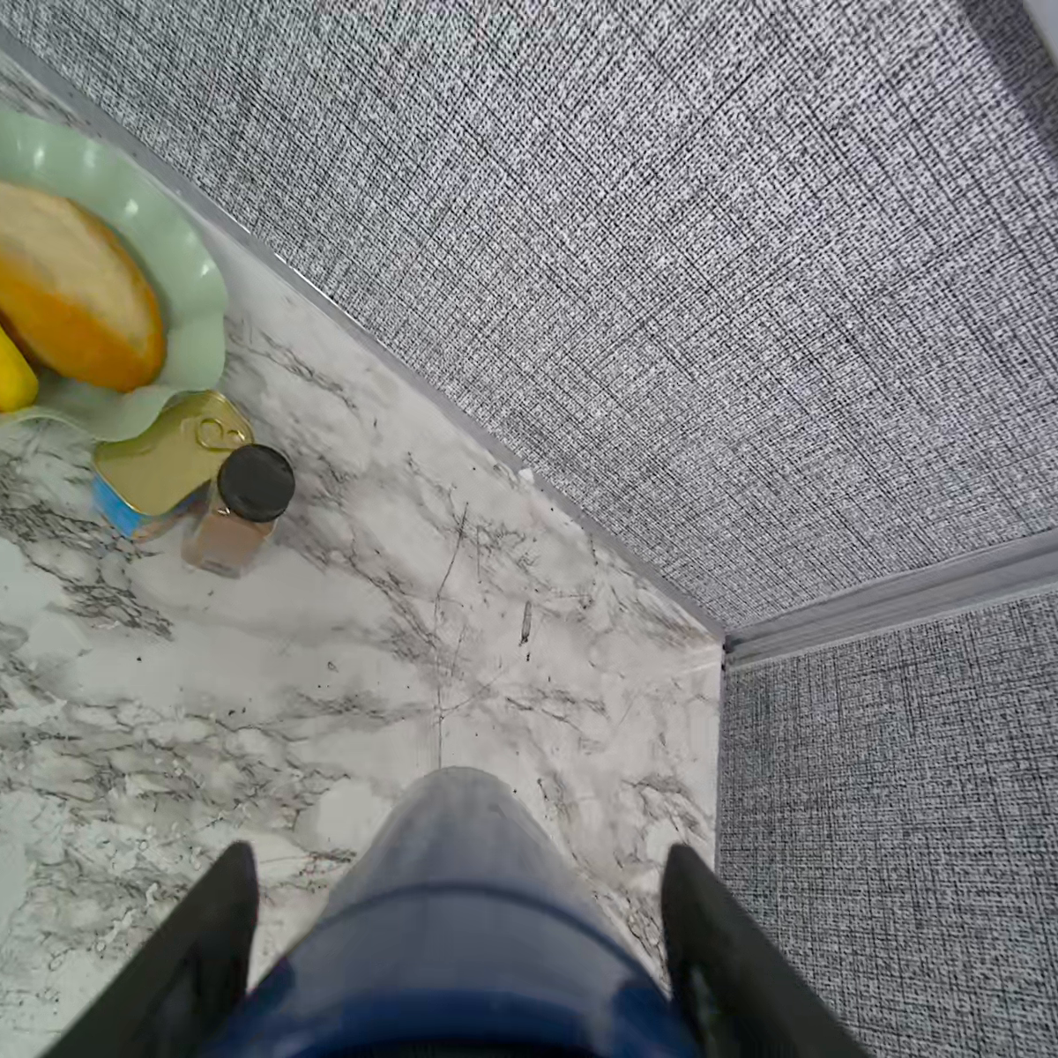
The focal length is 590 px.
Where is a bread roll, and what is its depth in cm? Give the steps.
Pixel: (48, 285)
Endpoints: (2, 322), (112, 232)
Size in the image = sqrt((112 - 2)**2 + (322 - 232)**2) = 142 px
True size ~ 8.5 cm
Distance from the camera = focal length * true size / size in the image = 590 * 8.5 / 142 = 35.3 cm
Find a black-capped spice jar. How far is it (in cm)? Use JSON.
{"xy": [242, 513], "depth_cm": 34.0}
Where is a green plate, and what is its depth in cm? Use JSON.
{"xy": [168, 239], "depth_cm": 42.9}
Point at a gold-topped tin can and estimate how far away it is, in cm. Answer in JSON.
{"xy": [168, 458], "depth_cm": 37.6}
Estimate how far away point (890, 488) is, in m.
0.564
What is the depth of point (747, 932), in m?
0.074
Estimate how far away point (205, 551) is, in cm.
38.0
